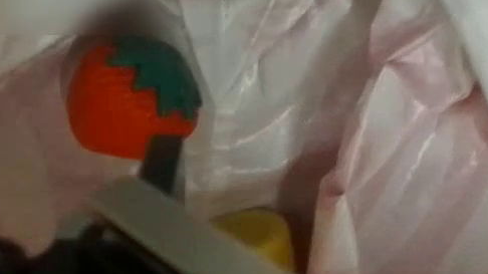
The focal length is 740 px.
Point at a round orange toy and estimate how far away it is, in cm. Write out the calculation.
Location: (132, 95)
Endpoints: (71, 84), (198, 110)
Size in the image = sqrt((198 - 71)^2 + (110 - 84)^2) = 130 px
Real size: about 4.4 cm
Distance from the camera = focal length * real size / size in the image = 740 * 4.4 / 130 = 25.0 cm
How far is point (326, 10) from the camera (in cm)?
28.0
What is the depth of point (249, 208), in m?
0.30
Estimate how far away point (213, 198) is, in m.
0.29
